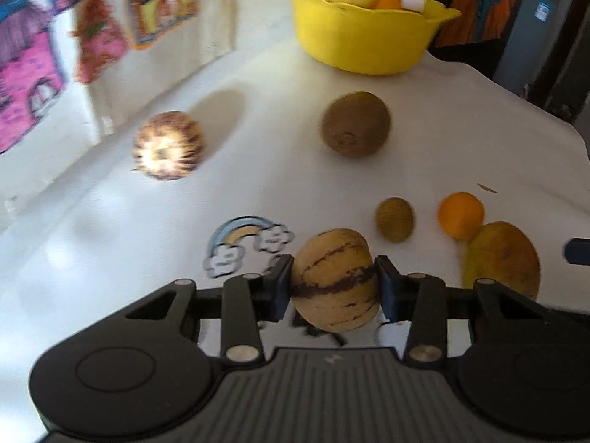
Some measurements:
Q: Does the kiwi at (355, 122) stretch wider than 9 centimeters?
A: no
Q: The kiwi at (355, 122) — depth in cm? Just the number.
A: 23.0
Q: Not the pixel distance, the real one: how far is the yellow bowl at (376, 42) from the kiwi at (355, 122) in cm? Just the number.
A: 12.8
Q: Need depth of the small brown round fruit at (168, 143) from the camera. Measure in cm. Just the number.
A: 18.7
